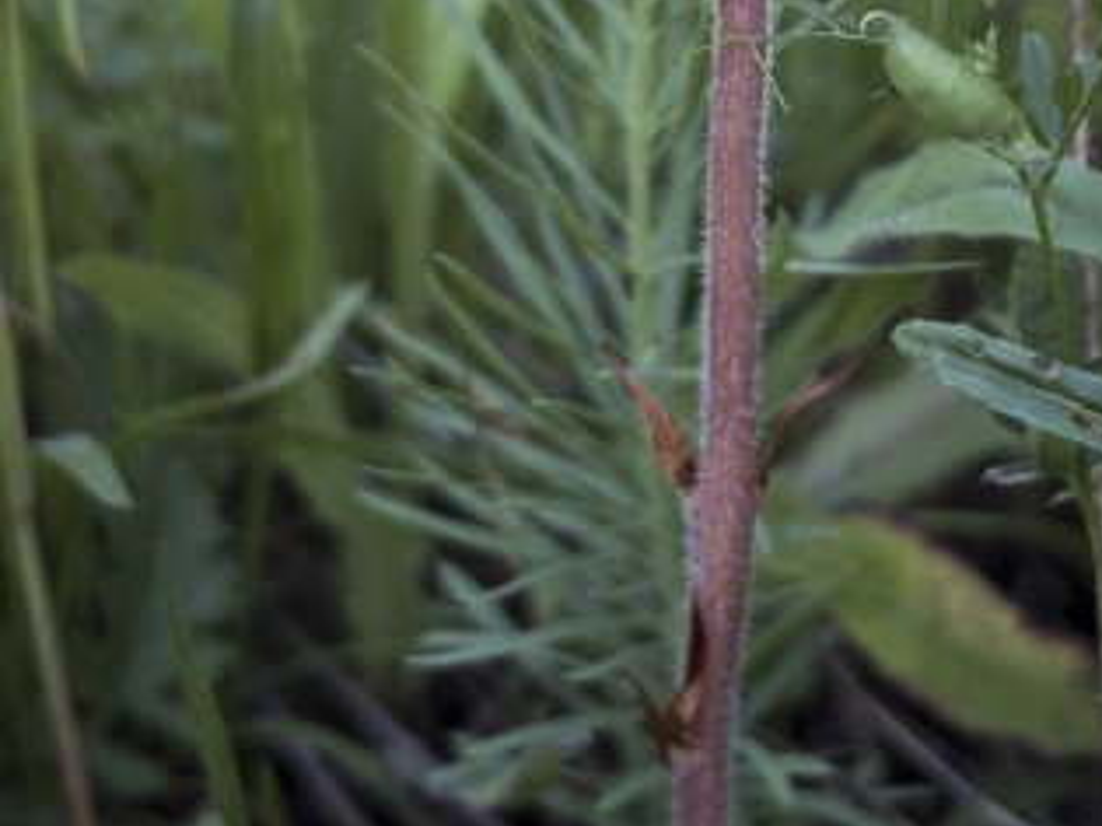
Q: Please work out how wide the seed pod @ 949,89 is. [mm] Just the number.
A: 9
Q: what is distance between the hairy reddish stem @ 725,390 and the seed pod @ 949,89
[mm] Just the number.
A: 60
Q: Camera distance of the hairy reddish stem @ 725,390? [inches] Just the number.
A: 15.4
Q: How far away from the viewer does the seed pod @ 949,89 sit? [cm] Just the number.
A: 35.8
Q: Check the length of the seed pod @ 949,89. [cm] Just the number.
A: 2.6
